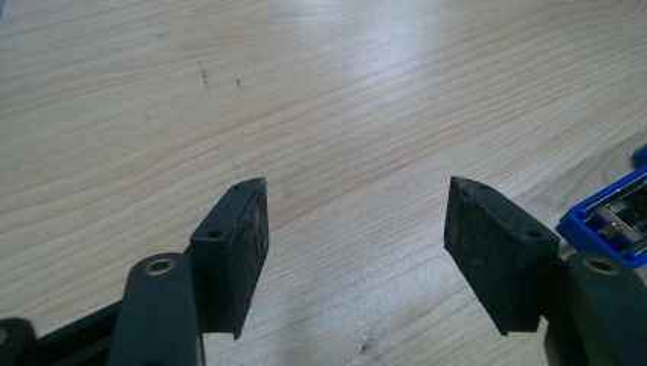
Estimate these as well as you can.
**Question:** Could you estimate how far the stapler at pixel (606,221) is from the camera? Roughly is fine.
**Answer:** 11 centimeters

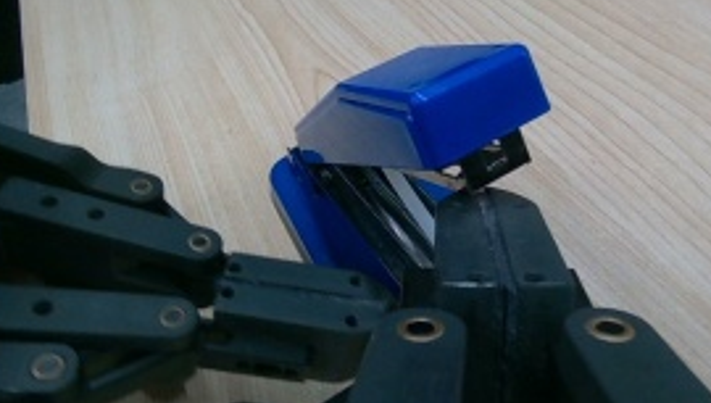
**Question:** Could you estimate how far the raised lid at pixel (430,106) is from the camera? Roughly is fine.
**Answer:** 8 centimeters

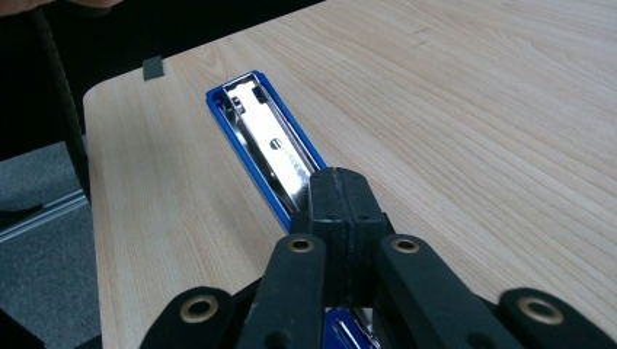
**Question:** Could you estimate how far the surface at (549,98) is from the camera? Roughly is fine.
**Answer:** 22 centimeters

